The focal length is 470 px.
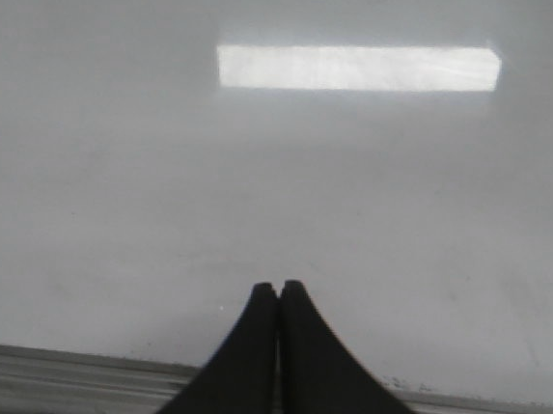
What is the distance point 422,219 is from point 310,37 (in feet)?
0.334

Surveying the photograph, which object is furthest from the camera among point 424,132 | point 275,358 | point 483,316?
point 424,132

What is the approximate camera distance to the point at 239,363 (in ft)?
0.261

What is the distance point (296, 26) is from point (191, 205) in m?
0.101

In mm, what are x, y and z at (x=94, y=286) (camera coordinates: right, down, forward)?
(-77, 33, 204)

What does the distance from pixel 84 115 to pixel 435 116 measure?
0.162 meters

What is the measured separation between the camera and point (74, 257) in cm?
20.6

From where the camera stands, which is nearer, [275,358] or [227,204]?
[275,358]

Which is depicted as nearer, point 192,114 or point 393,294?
point 393,294

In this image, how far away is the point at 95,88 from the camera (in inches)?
8.83

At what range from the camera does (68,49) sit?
0.229 m

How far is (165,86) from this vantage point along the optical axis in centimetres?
22.3

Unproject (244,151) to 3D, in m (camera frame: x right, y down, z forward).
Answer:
(-0.015, -0.025, 0.214)

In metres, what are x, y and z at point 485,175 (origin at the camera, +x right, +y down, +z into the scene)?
(0.091, -0.014, 0.206)

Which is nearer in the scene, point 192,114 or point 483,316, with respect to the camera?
point 483,316

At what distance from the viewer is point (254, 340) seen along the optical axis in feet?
0.284

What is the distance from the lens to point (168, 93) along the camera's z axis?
0.730 ft

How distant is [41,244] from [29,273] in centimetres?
1.3

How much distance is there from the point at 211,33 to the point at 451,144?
4.91 inches

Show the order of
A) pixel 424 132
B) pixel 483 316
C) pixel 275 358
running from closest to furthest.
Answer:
pixel 275 358 → pixel 483 316 → pixel 424 132

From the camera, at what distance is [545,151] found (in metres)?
0.207

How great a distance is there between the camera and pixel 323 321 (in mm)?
90

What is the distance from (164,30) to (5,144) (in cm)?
9.1
